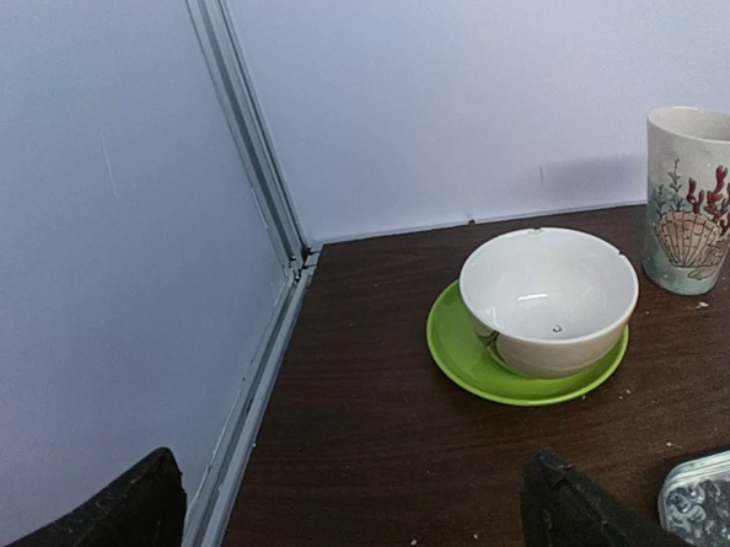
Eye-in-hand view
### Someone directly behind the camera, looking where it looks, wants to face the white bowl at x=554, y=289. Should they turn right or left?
Right

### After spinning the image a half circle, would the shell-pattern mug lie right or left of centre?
Left

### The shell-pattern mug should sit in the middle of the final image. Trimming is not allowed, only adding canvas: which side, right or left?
Right

